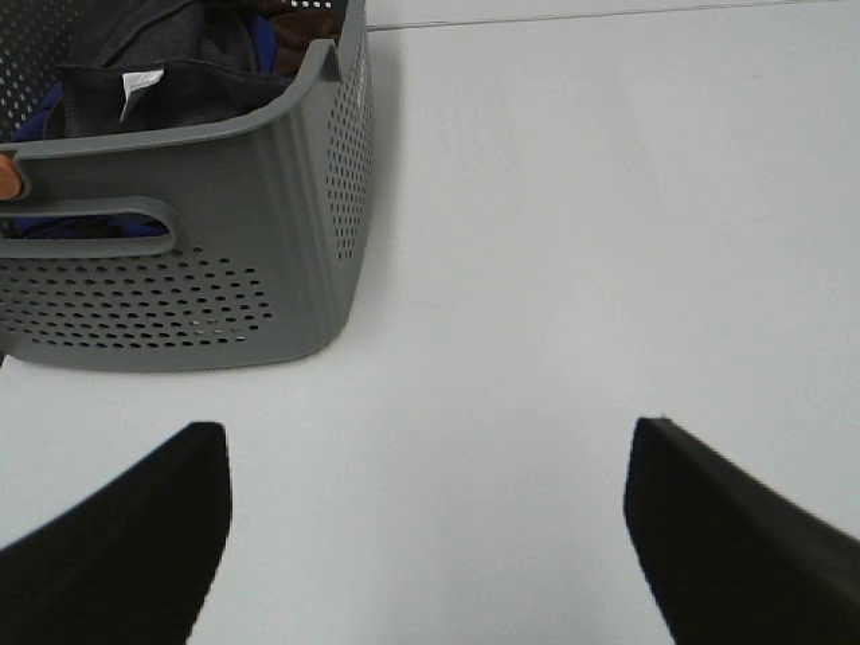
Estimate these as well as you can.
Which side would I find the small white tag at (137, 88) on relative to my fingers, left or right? Left.
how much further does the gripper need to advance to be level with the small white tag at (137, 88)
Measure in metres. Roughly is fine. The small white tag at (137, 88) is 0.33 metres ahead.
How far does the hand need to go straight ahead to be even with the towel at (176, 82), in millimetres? 351 millimetres or so.
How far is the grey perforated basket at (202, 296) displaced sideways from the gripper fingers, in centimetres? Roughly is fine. My estimate is 12 centimetres left.
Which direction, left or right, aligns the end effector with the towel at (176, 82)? The answer is left.
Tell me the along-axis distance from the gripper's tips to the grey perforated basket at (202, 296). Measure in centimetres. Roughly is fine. 24 centimetres more.
